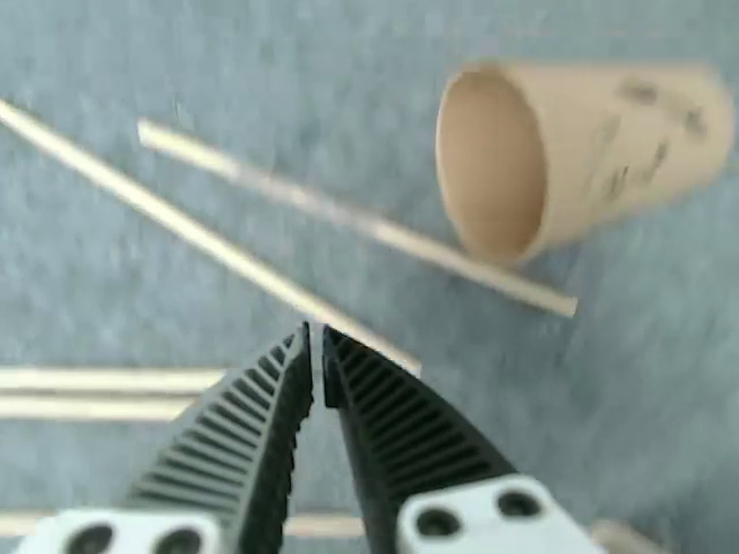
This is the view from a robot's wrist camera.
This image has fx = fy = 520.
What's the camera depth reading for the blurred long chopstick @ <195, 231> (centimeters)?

Somewhere near 23.2 cm.

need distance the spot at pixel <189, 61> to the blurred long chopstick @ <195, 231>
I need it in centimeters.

7.2 cm or so.

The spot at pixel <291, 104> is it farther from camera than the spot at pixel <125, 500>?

yes

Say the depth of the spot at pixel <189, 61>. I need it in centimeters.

22.6 cm or so.

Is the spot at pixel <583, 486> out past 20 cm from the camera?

yes

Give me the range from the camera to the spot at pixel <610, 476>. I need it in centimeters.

It's 25.0 cm away.

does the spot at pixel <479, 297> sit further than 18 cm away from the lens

yes

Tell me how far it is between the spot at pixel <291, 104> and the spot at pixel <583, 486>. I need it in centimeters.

Straight line: 22.3 cm.

